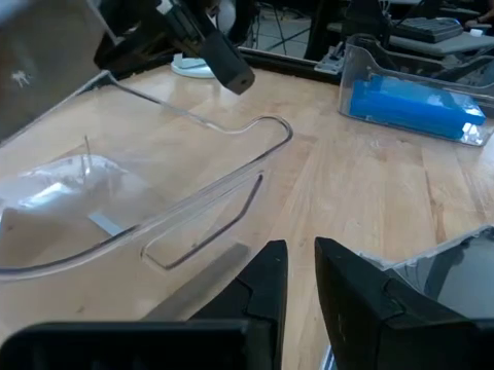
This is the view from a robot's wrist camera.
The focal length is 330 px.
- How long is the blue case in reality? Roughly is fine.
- About 20 cm.
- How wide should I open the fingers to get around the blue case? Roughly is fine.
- 7 cm
